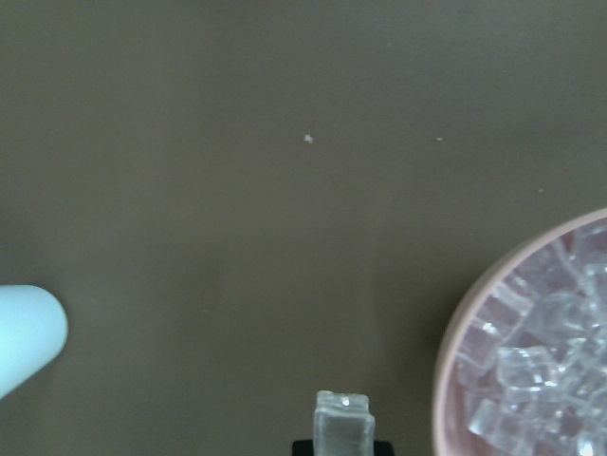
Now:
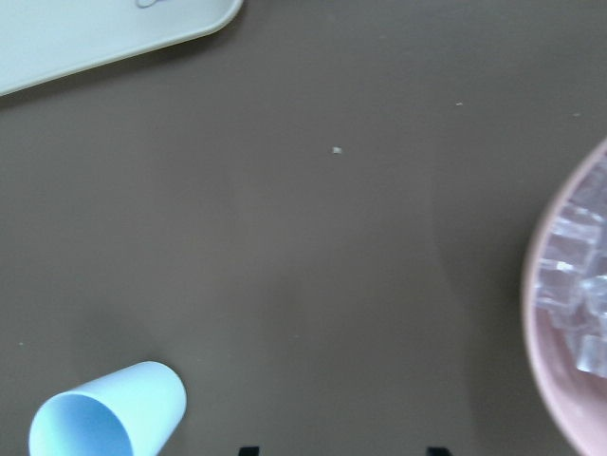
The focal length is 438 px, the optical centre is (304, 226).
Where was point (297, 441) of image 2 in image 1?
[169, 416]
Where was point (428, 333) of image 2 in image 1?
[337, 350]
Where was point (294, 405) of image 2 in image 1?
[180, 379]
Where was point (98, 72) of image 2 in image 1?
out of view
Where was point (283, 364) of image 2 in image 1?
[182, 334]
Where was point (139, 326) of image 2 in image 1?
[40, 246]
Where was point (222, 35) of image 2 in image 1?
out of view
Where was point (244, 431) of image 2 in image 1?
[117, 390]
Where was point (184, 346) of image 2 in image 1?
[83, 283]
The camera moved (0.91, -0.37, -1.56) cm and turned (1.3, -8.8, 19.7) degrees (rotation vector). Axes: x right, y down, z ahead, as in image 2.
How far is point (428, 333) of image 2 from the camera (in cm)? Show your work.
Same point in image 1: (337, 350)
Lens distortion: small
With the camera's turn undone = (337, 350) rotated by (-1.3, 8.8, -19.7) degrees = (449, 334)
Parallax in x = 449 - 428 = 21 px
Pixels from centre = 449 - 304 = 145 px
Depth = (focal length · move right - pixels from centre · move ahead) / parallax = (438 · 0.91 - 145 · (-1.56)) / 21 = (398.58 - (-226.2)) / 21 = 624.78 / 21 = 29.8 cm
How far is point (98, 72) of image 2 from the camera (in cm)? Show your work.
Same point in image 1: out of view, so can't triangulate
Depth by eye ≈ 34.0 cm
